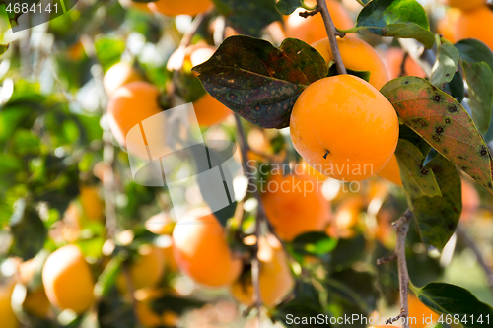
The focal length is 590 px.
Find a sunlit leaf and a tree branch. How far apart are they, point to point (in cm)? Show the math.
Sunlit leaf: pixel (415, 171), depth ≈ 39.4 cm
Tree branch: pixel (402, 266), depth ≈ 41.2 cm
Difference in the image plane ≈ 6.7 cm
Depth difference = 41.2 - 39.4 = 1.8 cm
Straight-line distance = √(difference in the image plane² + depth difference²) = √(6.7² + 1.8²) = 6.9 cm
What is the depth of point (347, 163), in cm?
36.7
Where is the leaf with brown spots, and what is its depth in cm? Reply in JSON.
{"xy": [261, 77], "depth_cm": 39.1}
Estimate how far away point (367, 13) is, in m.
0.42
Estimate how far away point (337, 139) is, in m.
0.35
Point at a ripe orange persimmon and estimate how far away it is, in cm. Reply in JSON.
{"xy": [344, 128], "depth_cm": 35.3}
